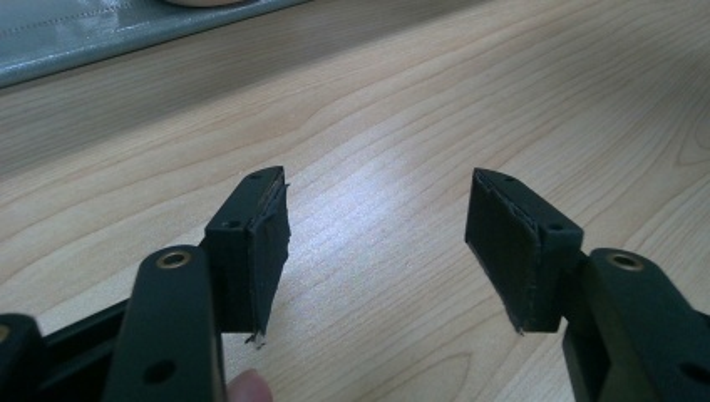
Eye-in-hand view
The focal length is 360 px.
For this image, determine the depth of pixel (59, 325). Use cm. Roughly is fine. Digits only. 12
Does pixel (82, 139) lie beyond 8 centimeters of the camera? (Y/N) Y
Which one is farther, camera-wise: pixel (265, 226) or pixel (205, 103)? pixel (205, 103)
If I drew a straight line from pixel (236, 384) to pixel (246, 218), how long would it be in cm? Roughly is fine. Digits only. 6
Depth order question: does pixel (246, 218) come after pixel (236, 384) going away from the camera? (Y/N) N
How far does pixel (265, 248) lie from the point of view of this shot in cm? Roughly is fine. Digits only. 9
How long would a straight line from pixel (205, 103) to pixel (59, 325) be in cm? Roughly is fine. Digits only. 10
